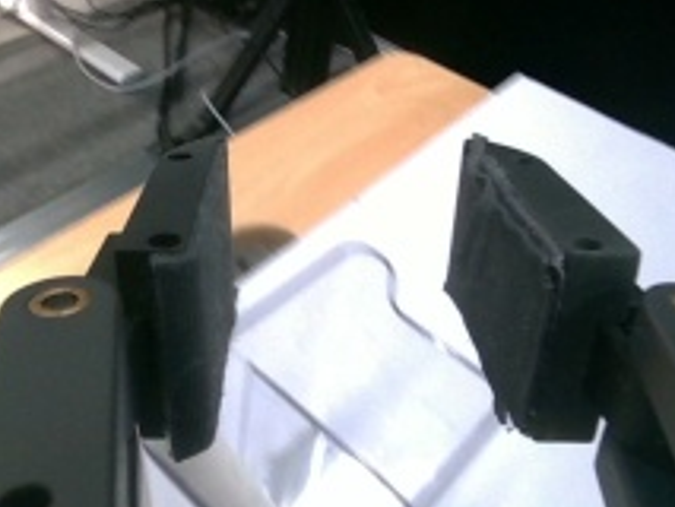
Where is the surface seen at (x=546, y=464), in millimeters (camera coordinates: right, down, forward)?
(82, 83, 275)

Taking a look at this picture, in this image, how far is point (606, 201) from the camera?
0.41 meters

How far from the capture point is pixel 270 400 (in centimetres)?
20.0

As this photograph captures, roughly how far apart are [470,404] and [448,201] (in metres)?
0.21

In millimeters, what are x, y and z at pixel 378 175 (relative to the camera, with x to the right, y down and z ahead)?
(25, -48, 429)

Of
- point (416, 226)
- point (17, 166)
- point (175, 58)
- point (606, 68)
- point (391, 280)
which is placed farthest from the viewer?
point (175, 58)

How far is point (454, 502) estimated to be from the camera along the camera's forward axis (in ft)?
0.84

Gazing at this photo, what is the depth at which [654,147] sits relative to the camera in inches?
18.13

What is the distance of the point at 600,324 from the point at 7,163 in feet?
4.66

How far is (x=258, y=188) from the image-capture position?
40.2 cm

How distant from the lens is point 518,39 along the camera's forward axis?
1143 mm

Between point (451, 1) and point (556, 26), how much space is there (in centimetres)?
21.3

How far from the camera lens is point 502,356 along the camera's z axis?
0.338ft

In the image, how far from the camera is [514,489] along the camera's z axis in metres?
0.27

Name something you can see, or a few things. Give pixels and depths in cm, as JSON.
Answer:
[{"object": "holder", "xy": [372, 407], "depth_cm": 20.2}]

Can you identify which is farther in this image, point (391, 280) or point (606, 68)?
point (606, 68)

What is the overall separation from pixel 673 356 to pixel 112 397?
0.186 ft

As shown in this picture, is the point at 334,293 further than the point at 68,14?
No
